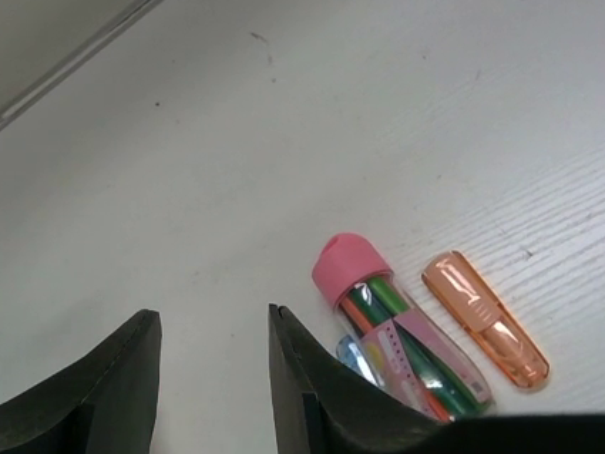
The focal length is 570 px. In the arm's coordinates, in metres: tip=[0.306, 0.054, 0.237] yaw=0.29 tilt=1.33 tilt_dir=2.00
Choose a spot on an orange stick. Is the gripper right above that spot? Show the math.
Orange stick: at (484, 318)
Spot straight below the gripper: (421, 411)
Offset right in the picture ≈ 0.043 m
Offset up in the picture ≈ 0.043 m
Picture right, in the arm's axes = (cos(yaw), sin(yaw)) = (cos(0.29), sin(0.29)) = (0.958, 0.286)
Picture up, in the arm's axes = (-sin(yaw), cos(yaw)) = (-0.286, 0.958)
Move = offset right × picture right + offset up × picture up = 0.043 × (0.958, 0.286) + 0.043 × (-0.286, 0.958) = (0.029, 0.053) m
Goal = tip + move = (0.306, 0.054) + (0.029, 0.053) = (0.335, 0.107) m
Distance to move = √(0.029² + 0.053²) = 0.060 m
Lined up (within 0.02 m)? 0.060 ≥ 0.02, so no
